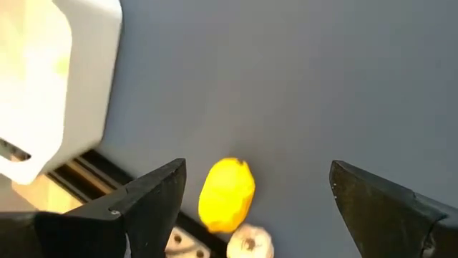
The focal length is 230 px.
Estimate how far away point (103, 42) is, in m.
0.225
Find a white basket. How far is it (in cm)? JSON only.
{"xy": [59, 33], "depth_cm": 25.5}
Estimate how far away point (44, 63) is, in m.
0.276
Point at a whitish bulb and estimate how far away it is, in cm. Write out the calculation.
Position in the image: (250, 243)
Endpoints: (230, 241), (270, 241)
Span in pixels = 270 - 230 = 40 px
Actual span ≈ 3.8 cm
Distance from the camera = focal length · actual span / span in pixels = 230 · 3.8 / 40 = 21.9 cm
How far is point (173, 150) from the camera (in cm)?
25.2
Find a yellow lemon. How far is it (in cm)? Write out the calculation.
Position in the image: (227, 190)
Endpoints: (213, 232), (239, 160)
Span in pixels = √((239 - 213)² + (232 - 160)²) = 77 px
Actual span ≈ 6.7 cm
Distance from the camera = focal length · actual span / span in pixels = 230 · 6.7 / 77 = 20.0 cm
